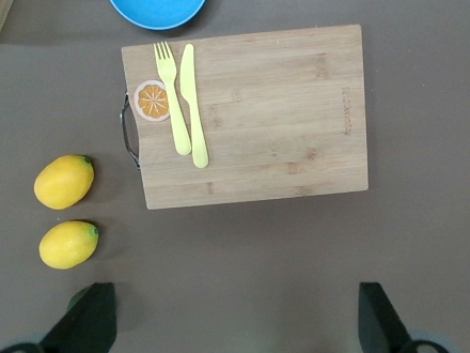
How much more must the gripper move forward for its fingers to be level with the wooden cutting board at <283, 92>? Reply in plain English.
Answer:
Counting only the direction the gripper points, the wooden cutting board at <283, 92> is ahead of the jaw tips by 423 mm.
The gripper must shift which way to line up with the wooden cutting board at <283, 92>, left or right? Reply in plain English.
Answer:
Relative to the gripper, the wooden cutting board at <283, 92> is on the right.
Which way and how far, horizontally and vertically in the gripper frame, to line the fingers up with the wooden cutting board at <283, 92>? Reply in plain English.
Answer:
To center the wooden cutting board at <283, 92> on the tool axis, the gripper moves 37 mm right and 85 mm up.
